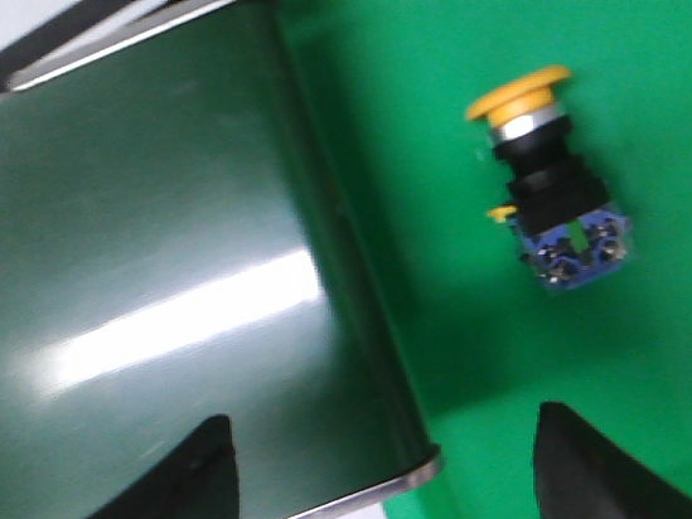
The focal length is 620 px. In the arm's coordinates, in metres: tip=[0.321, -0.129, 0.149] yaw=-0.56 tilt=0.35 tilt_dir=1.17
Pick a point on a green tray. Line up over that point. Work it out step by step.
Green tray: pixel (664, 352)
Going straight down, the gripper lands at: (407, 383)
Gap right in the picture ≈ 0.102 m
Gap up in the picture ≈ 0.000 m
Picture right, in the arm's axes = (cos(yaw), sin(yaw)) = (cos(-0.56), sin(-0.56)) = (0.847, -0.531)
Picture up, in the arm's axes = (-sin(yaw), cos(yaw)) = (0.531, 0.847)
Move = gap right × picture right + gap up × picture up = 0.102 × (0.847, -0.531) + 0.000 × (0.531, 0.847) = (0.086, -0.054) m
New position = tip + move = (0.321, -0.129) + (0.086, -0.054) = (0.407, -0.183) m
Length of the move = √(0.086² + (-0.054)²) = 0.102 m
Lined up before moving (within 0.02 m)? 0.102 ≥ 0.02, so no
